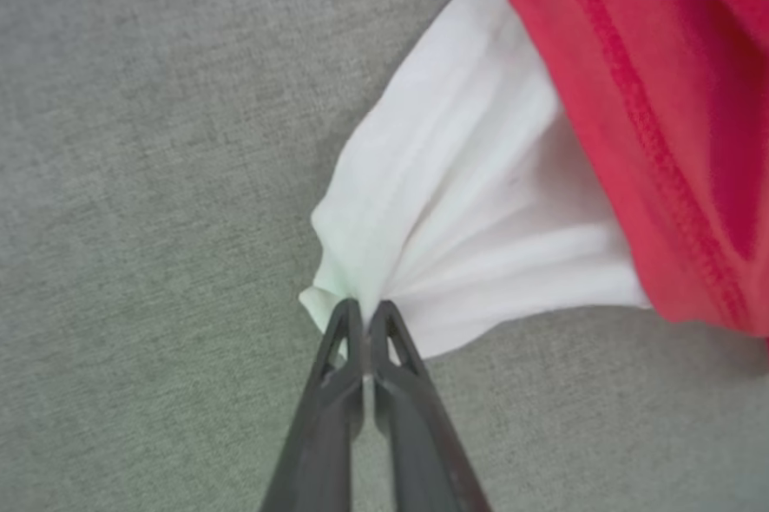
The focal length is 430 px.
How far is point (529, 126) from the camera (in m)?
0.107
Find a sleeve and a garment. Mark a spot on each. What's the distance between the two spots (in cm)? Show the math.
Sleeve: pixel (477, 206), depth ≈ 10.9 cm
Garment: pixel (729, 146), depth ≈ 10.5 cm
Offset across the image ≈ 6.5 cm
Depth offset = 10.9 − 10.5 = 0.4 cm
Straight-line distance = √(offset across the image² + depth offset²) = √(6.5² + 0.4²) = 6.5 cm
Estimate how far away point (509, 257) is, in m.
0.112
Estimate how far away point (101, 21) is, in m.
0.107
